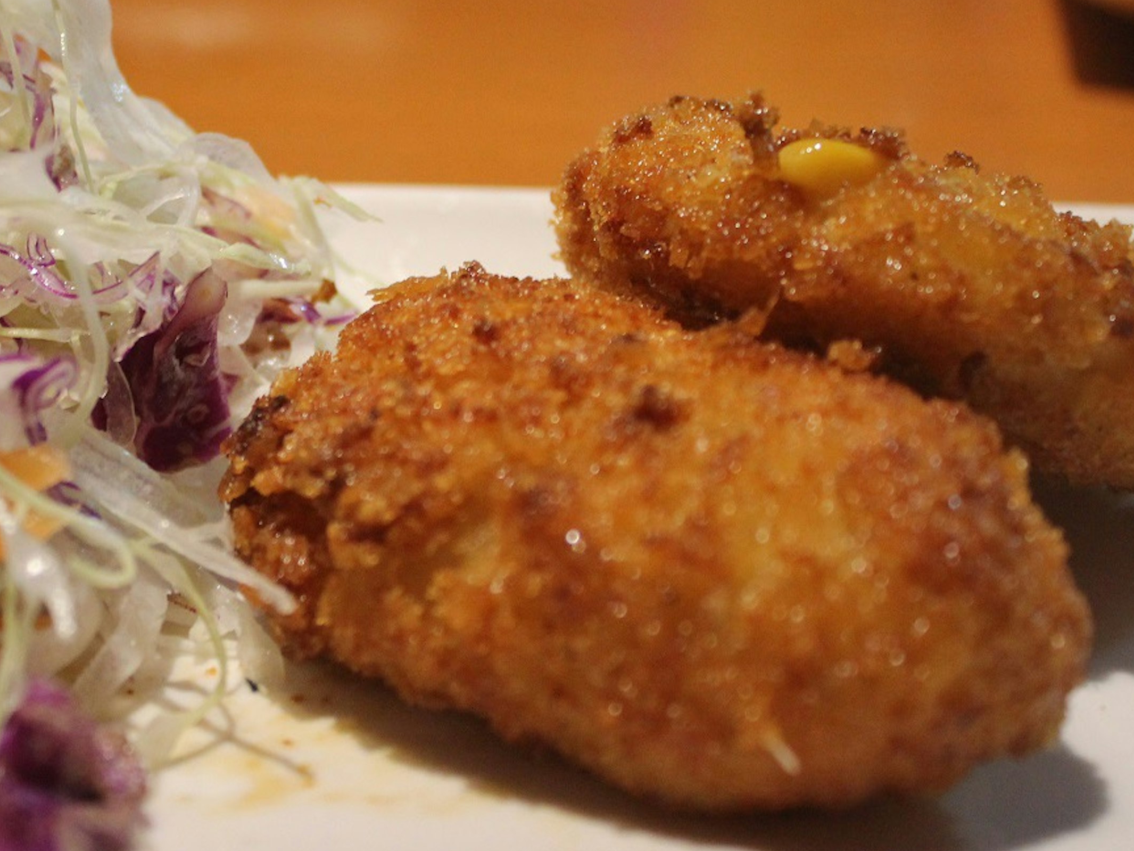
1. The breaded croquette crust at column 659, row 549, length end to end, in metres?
0.082 m
